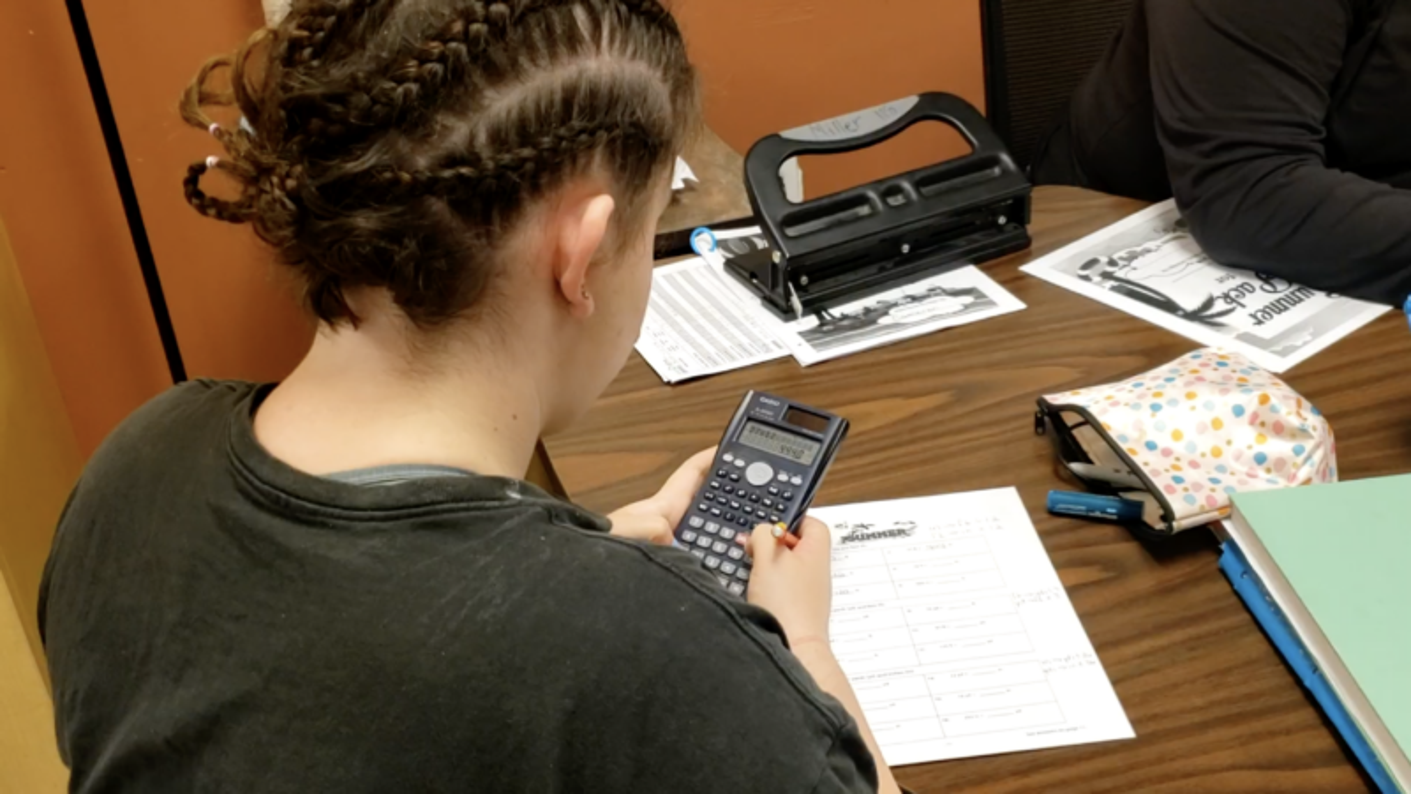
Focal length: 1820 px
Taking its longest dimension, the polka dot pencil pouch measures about 0.21 metres.
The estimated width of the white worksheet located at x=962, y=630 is 0.22 metres.
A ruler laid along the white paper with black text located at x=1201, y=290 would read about 0.28 metres.
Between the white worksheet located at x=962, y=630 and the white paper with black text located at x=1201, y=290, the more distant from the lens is the white paper with black text.
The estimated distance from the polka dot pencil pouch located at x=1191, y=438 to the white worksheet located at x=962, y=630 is 0.23 metres.
